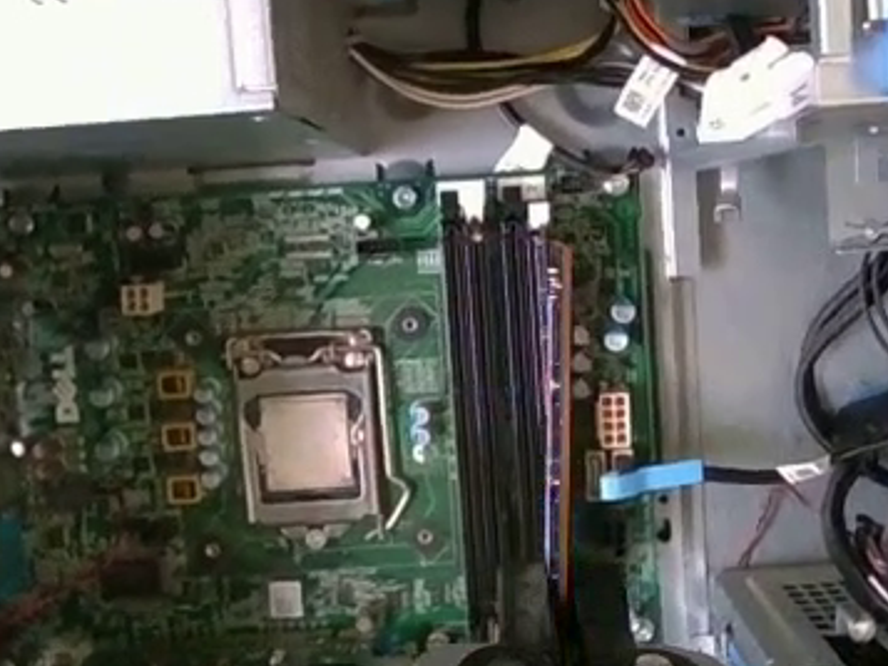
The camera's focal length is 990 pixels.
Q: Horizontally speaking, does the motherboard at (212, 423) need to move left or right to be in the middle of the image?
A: right
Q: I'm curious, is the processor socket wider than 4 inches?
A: no
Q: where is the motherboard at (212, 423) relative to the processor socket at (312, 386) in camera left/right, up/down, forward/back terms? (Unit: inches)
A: 1.4 left, 0.5 down and 0.1 forward
